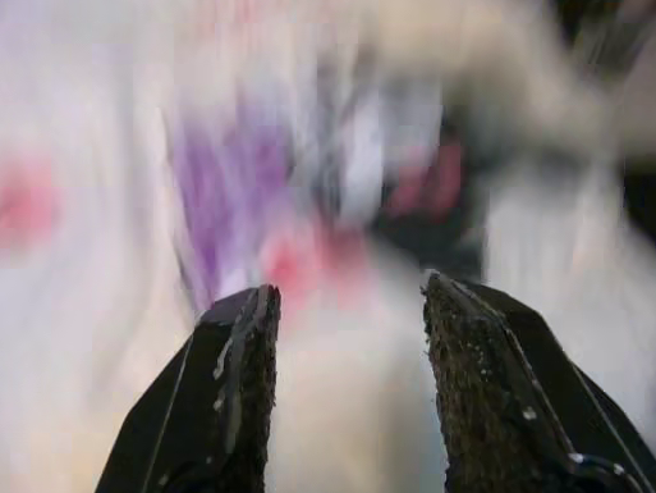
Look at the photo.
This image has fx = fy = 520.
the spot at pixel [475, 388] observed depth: 8.0 centimetres.
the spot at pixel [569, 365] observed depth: 7.2 centimetres.
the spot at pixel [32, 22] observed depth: 27.5 centimetres.
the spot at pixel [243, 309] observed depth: 8.8 centimetres.
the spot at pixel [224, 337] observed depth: 7.8 centimetres.
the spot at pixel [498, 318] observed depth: 7.8 centimetres.
